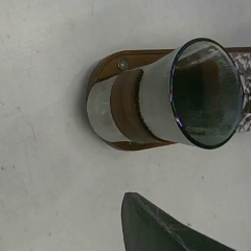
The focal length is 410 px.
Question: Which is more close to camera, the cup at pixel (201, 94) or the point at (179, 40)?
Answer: The cup at pixel (201, 94).

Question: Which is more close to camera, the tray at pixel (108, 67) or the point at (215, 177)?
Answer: The tray at pixel (108, 67).

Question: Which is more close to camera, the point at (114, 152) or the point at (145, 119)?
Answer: The point at (145, 119).

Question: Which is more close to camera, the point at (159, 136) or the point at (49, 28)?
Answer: The point at (159, 136).

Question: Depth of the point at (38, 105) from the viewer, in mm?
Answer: 382 millimeters.

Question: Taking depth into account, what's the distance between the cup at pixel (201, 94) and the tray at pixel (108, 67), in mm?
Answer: 92 millimeters.

